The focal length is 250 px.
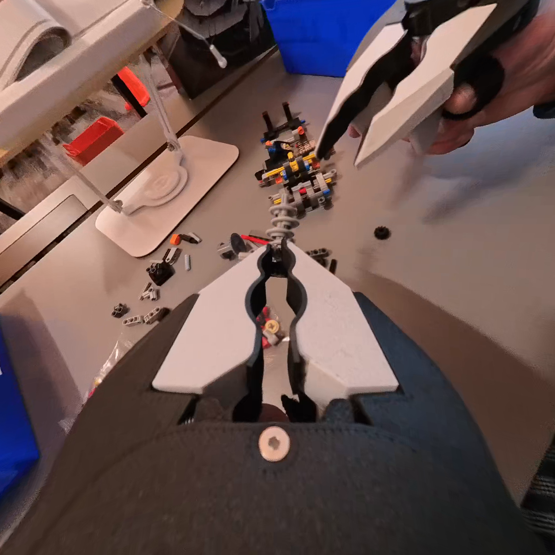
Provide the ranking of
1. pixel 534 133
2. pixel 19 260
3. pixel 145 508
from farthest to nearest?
pixel 19 260 → pixel 534 133 → pixel 145 508

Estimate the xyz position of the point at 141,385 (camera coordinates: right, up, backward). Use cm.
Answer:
(-3.5, -2.7, -6.4)

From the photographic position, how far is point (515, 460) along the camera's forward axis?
6.02 inches

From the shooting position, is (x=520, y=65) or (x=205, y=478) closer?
(x=205, y=478)

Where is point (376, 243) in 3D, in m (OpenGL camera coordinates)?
(0.097, 0.035, -0.244)

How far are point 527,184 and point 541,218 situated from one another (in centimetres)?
4.0

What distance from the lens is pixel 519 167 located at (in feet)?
0.776

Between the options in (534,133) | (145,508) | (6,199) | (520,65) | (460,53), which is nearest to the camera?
(145,508)

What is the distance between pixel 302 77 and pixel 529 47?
368mm

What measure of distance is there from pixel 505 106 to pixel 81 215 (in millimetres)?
573

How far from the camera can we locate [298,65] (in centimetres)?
42.1

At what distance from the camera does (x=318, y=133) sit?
345mm

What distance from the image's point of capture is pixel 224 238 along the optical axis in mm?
307

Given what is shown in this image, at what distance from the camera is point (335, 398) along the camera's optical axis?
64 mm

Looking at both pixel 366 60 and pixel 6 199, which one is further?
pixel 6 199

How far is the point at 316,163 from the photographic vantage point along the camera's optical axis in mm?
304

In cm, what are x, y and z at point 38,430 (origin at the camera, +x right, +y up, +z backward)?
(-24.4, -15.5, -25.8)

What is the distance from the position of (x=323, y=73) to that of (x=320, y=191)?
0.888 ft

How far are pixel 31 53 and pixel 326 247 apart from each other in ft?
1.033

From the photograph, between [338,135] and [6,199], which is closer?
[338,135]

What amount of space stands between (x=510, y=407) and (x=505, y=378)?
0.018 metres

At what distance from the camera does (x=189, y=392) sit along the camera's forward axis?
0.063 meters

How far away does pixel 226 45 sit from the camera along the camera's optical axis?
483 mm
